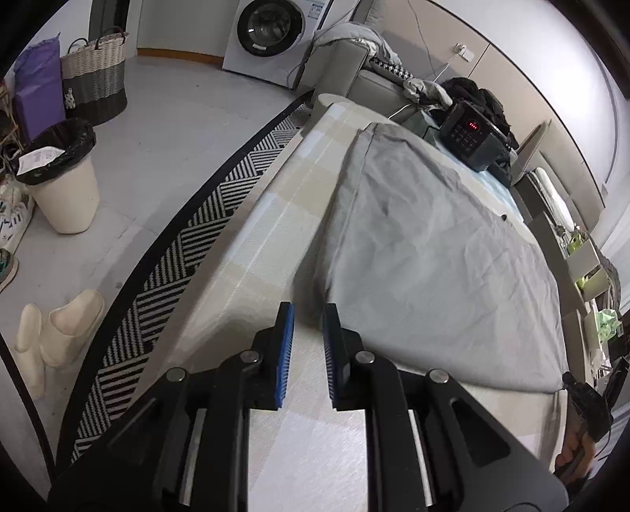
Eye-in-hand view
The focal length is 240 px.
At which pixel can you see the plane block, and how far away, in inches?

I don't see any plane block in this image.

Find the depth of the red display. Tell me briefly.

Approximately 28.3 inches.

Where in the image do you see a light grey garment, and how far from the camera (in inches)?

(x=432, y=244), 9.7 inches

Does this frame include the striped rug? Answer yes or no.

Yes

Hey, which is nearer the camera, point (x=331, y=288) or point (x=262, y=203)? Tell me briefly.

Looks like point (x=331, y=288).

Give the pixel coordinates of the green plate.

I can't see the green plate here.

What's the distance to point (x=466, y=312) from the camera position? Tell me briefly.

Roughly 8.1 inches.

